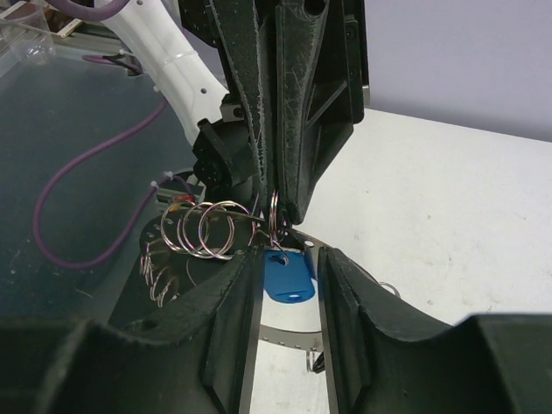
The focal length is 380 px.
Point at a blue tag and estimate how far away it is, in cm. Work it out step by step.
Pixel: (289, 286)
Edges: (289, 250), (289, 303)
Size in pixels = 303 - 250 = 53 px
Physical size ~ 2.0 cm
Distance from the camera = focal length * physical size / size in pixels = 380 * 2.0 / 53 = 14.3 cm
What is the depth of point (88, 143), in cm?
58.5
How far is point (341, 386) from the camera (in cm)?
9.0
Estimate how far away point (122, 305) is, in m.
0.437
